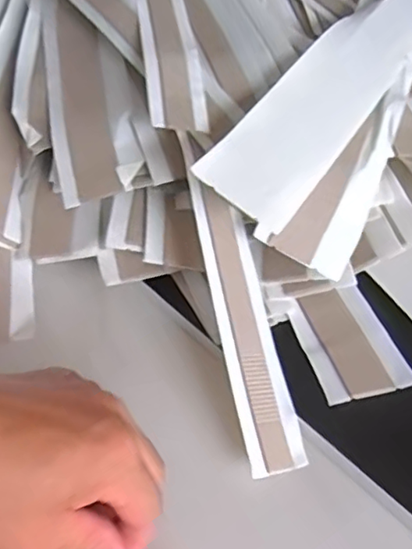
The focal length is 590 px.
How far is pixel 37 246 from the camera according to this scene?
45.8 cm

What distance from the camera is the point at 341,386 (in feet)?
1.219

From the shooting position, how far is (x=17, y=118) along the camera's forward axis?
0.474m

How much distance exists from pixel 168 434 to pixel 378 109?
27.4 cm

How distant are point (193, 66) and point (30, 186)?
163 millimetres

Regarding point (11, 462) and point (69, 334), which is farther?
point (69, 334)

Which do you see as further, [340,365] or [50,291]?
[50,291]

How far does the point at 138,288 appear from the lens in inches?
16.96

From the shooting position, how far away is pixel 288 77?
0.423 metres

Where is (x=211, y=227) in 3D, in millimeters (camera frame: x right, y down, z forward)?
(3, -31, 390)

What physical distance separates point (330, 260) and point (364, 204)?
0.048 metres

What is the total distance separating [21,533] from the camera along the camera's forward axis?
0.813ft

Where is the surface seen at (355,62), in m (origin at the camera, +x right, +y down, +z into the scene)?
(0.112, -0.159, 0.448)

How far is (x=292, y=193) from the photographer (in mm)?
389

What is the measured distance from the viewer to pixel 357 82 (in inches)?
17.38

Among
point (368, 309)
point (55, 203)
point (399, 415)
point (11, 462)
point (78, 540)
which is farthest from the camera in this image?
point (55, 203)

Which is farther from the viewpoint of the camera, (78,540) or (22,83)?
(22,83)

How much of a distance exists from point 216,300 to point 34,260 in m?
0.159

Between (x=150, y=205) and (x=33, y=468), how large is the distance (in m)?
0.244

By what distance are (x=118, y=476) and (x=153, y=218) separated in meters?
0.225

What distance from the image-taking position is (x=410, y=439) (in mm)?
354

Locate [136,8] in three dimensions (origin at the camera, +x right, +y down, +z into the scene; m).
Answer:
(-0.055, -0.212, 0.482)

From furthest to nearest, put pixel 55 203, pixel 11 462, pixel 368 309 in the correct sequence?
pixel 55 203
pixel 368 309
pixel 11 462
